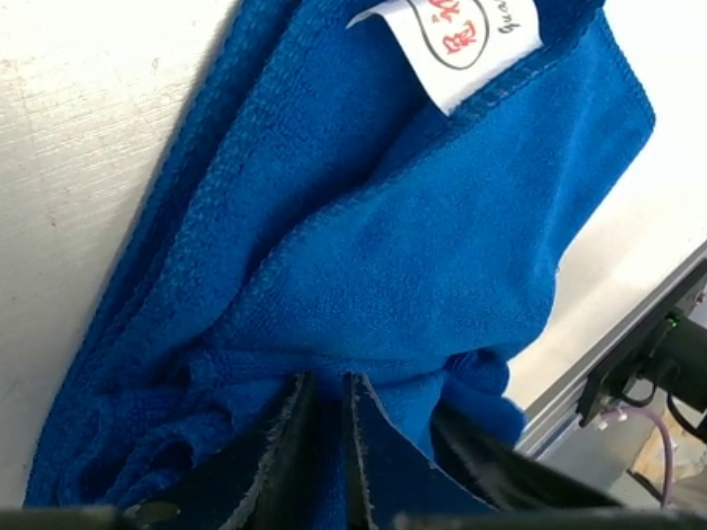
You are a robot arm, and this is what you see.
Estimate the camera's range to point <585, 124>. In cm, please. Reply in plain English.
It's roughly 19.2cm from the lens.
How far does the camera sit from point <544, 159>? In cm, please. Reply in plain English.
18.0cm, roughly.
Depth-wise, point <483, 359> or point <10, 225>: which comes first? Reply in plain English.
Point <10, 225>, it seems.
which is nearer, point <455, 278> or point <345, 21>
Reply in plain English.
Point <345, 21>, it seems.
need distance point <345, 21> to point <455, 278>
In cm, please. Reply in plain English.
It comes to 8.3cm.
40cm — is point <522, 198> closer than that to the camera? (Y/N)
Y
